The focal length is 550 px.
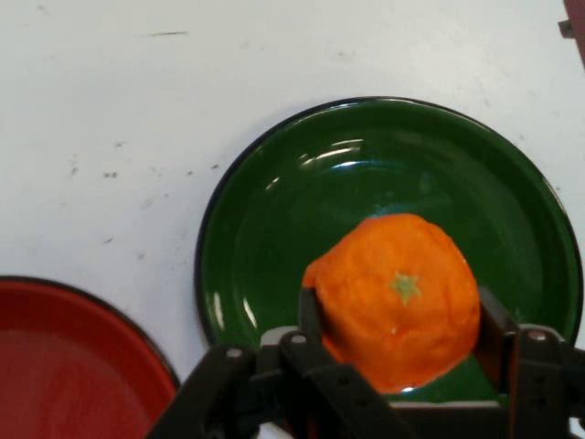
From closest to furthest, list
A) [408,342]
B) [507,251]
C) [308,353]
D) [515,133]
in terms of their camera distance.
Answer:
[308,353], [408,342], [507,251], [515,133]

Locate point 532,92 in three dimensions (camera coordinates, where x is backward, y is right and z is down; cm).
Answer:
(-40.0, 17.1, -9.0)

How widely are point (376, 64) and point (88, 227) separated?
0.777 ft

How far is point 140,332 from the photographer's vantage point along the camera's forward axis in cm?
31.0

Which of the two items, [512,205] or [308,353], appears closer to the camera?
[308,353]

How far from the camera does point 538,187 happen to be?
342mm

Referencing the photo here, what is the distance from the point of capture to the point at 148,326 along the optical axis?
1.135 ft

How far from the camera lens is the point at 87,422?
317 millimetres

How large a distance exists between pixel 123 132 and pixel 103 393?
0.182 metres

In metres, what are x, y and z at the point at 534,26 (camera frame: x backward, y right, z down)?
(-0.421, 0.182, -0.145)

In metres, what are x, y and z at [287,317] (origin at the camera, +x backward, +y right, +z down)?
(-0.340, -0.003, 0.061)

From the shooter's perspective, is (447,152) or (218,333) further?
(447,152)

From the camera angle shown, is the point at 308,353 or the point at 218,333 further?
the point at 218,333

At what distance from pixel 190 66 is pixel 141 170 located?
93mm

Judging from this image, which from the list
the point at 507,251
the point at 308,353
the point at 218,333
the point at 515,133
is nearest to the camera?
the point at 308,353

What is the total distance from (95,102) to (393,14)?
0.774 ft

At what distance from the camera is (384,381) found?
0.160 meters

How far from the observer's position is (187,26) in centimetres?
43.4

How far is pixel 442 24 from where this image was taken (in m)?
0.426

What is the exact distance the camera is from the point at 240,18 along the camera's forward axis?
1.429ft

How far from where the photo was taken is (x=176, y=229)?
370 mm

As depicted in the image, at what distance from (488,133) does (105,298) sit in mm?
267

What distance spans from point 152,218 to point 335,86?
0.535 ft
